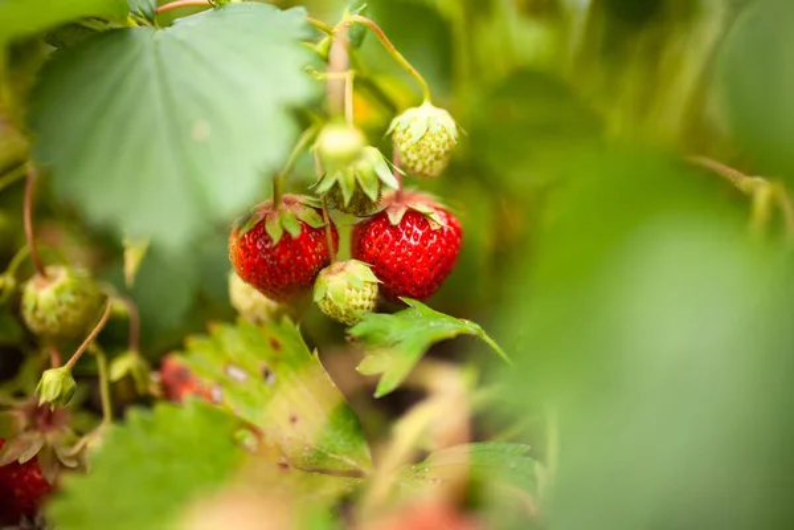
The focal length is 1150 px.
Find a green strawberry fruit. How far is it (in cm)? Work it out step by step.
Pixel: (61, 302)
Endpoints: (23, 309), (103, 297)
Apparent span = sqrt((103 - 23)**2 + (309 - 297)**2) = 81 px
Physical span ~ 1.7 cm
Depth = focal length * physical span / apparent span = 1150 * 1.7 / 81 = 24.1 cm
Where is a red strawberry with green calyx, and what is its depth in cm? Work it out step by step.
Pixel: (409, 245)
Endpoints: (373, 270), (451, 215)
Apparent span = sqrt((451 - 373)**2 + (270 - 215)**2) = 95 px
Physical span ~ 1.8 cm
Depth = focal length * physical span / apparent span = 1150 * 1.8 / 95 = 21.8 cm
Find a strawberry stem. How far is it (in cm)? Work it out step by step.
Pixel: (31, 220)
Endpoints: (28, 164), (39, 274)
Apparent span = sqrt((39 - 28)**2 + (274 - 164)**2) = 111 px
Physical span ~ 2.3 cm
Depth = focal length * physical span / apparent span = 1150 * 2.3 / 111 = 23.8 cm
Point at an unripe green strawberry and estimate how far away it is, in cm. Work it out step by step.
Pixel: (357, 183)
Endpoints: (328, 199), (389, 167)
Apparent span = sqrt((389 - 328)**2 + (199 - 167)**2) = 69 px
Physical span ~ 1.2 cm
Depth = focal length * physical span / apparent span = 1150 * 1.2 / 69 = 20.0 cm
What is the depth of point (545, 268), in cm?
17.3
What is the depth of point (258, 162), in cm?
18.4
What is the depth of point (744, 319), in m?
0.168
